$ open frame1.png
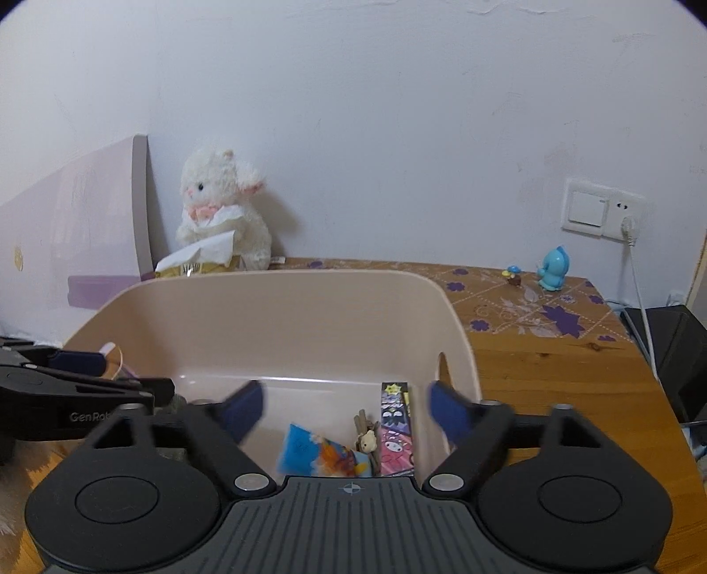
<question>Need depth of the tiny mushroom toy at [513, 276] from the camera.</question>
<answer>Depth: 0.487 metres.</answer>
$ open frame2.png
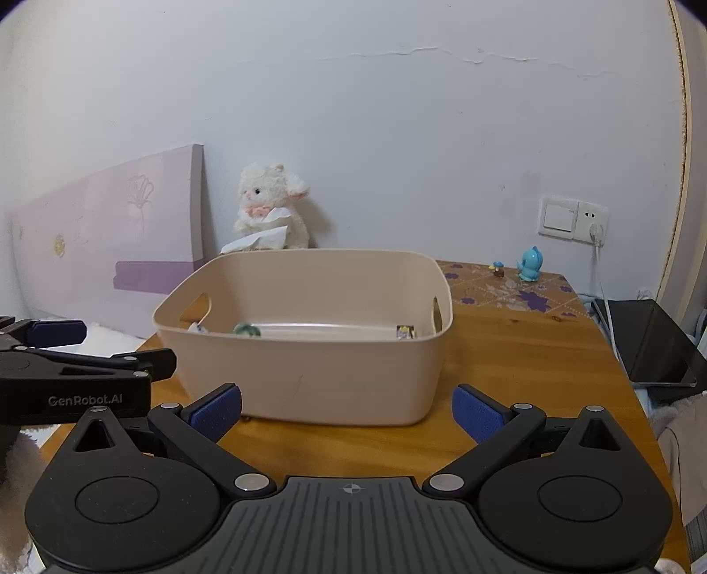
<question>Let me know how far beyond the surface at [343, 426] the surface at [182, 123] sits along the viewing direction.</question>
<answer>My estimate is 0.344 metres.</answer>
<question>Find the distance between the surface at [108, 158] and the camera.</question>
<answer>0.757 metres.</answer>
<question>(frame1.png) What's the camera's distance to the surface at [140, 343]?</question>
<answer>Maybe 0.289 metres.</answer>
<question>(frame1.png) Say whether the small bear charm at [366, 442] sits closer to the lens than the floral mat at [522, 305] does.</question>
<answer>yes</answer>
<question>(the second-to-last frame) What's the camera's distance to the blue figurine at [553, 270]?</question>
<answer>Looks like 0.453 metres.</answer>
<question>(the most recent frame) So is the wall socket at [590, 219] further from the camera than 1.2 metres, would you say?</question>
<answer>no</answer>
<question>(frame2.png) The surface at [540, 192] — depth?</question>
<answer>Depth: 0.581 metres.</answer>
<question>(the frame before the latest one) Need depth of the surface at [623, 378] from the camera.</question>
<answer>Somewhere near 0.292 metres.</answer>
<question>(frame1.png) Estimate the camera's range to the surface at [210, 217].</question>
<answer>It's about 0.470 metres away.</answer>
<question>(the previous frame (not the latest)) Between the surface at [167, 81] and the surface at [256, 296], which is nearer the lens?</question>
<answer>the surface at [256, 296]</answer>
